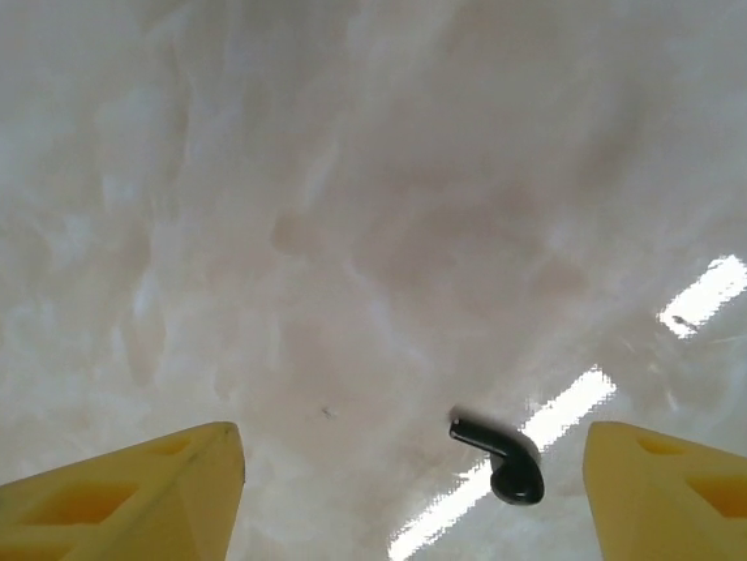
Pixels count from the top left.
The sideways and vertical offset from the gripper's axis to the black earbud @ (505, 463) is 0.028 m right and 0.052 m down.
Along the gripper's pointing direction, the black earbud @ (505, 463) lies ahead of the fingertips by 0.042 m.
